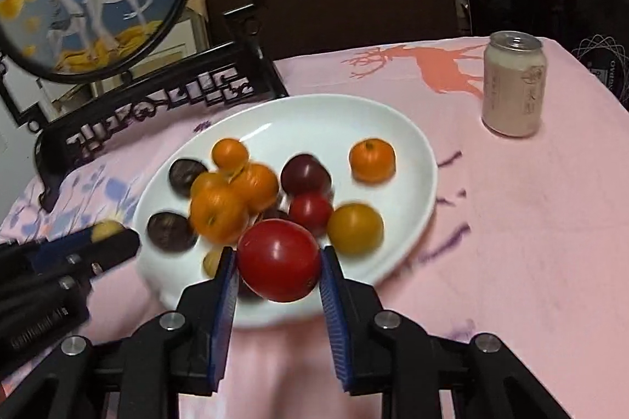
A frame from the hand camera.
The breadth of the red tomato is about 0.03 m.
The z-distance from the camera to the red tomato is 0.11 m.
From where the picture was taken, the pink printed tablecloth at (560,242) is about 0.18 m away.
